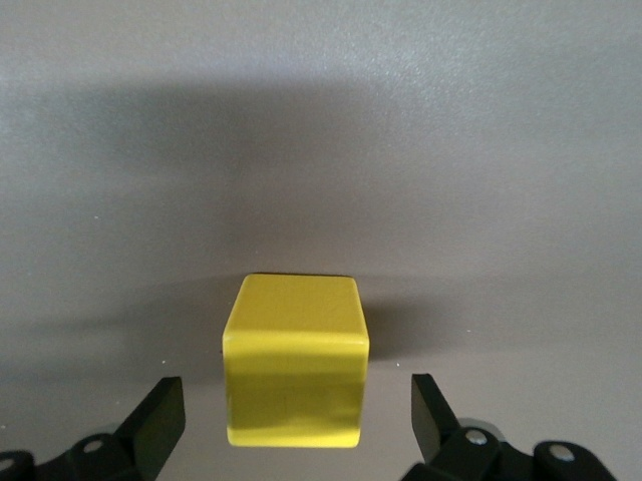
<question>For this image, determine the depth of point (59, 40). (in metres)</question>
<answer>0.137 meters</answer>
<question>Point (529, 280) is how far from the camera? (in metres)</question>
<answer>0.171 meters</answer>
<question>Determine the additional camera distance of point (541, 435) over point (149, 167). (in metres)</question>
<answer>0.048 meters</answer>
